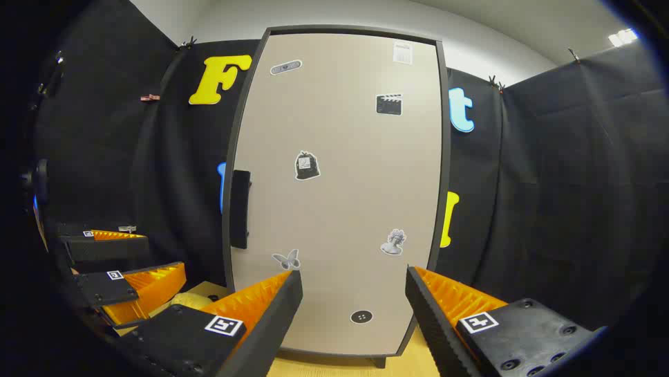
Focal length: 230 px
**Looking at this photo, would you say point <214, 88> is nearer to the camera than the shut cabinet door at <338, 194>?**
Nope

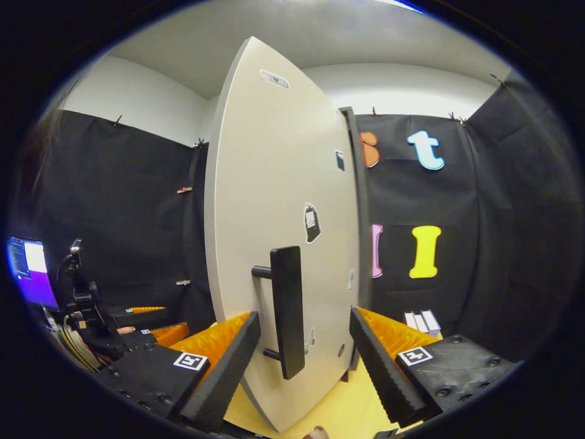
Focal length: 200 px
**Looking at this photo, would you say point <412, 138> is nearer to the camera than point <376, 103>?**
Yep

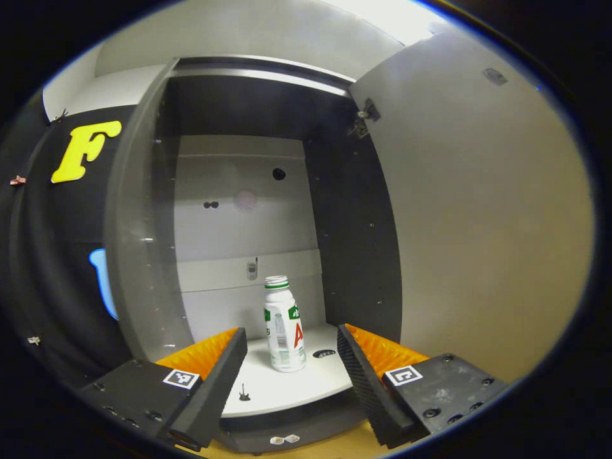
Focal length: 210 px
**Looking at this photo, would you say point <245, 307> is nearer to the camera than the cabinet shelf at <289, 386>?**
Nope

